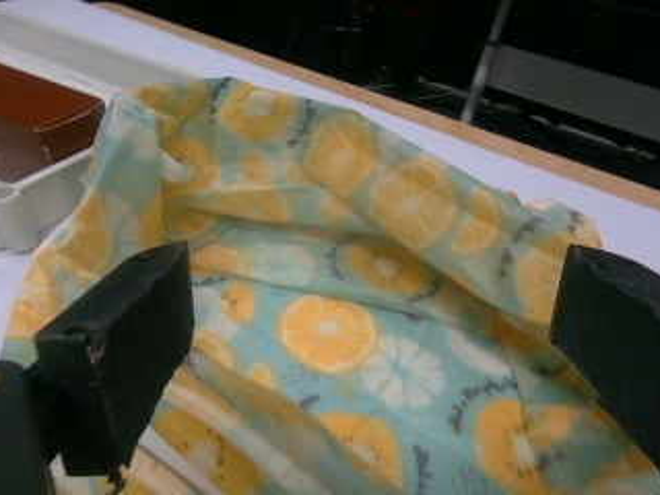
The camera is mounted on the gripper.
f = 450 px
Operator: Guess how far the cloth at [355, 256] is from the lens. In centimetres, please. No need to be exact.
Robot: 27 centimetres
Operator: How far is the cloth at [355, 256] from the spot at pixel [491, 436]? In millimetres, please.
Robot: 118 millimetres
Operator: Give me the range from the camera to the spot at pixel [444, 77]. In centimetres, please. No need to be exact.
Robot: 204 centimetres
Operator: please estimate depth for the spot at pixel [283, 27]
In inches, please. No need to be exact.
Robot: 64 inches
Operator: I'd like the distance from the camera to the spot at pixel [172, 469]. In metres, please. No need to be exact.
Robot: 0.16 metres
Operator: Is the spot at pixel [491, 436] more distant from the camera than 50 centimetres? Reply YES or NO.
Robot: NO
